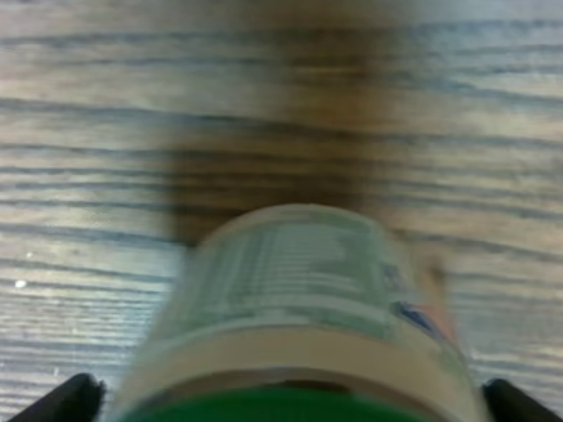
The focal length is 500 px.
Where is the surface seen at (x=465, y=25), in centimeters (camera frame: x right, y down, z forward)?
(3.7, -3.7, 9.8)

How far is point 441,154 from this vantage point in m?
0.108

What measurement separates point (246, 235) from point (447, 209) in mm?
46

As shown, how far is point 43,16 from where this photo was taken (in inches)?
4.12

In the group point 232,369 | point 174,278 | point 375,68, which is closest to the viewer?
point 232,369

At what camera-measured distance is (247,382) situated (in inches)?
2.28

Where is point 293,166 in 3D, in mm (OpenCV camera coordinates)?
(3, -10, 112)

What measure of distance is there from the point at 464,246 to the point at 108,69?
0.089 meters

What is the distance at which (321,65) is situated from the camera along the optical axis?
103 mm

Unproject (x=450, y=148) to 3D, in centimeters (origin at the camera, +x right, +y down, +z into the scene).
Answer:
(3.7, -1.4, 10.7)

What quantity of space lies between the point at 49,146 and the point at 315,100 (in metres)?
0.061

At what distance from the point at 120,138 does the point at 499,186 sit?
0.086 m

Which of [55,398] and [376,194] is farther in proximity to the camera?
[376,194]

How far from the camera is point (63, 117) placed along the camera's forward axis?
112 millimetres

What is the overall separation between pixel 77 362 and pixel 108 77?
79mm

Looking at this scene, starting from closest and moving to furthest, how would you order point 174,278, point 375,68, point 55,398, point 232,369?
point 232,369 → point 55,398 → point 375,68 → point 174,278

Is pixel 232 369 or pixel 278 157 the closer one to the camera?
pixel 232 369

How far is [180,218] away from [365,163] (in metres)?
0.045

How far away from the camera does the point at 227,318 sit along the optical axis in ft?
0.237

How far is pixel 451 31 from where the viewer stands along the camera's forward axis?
3.88 inches

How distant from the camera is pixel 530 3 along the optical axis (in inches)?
3.75

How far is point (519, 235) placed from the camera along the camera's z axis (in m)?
0.114

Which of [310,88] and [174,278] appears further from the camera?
[174,278]
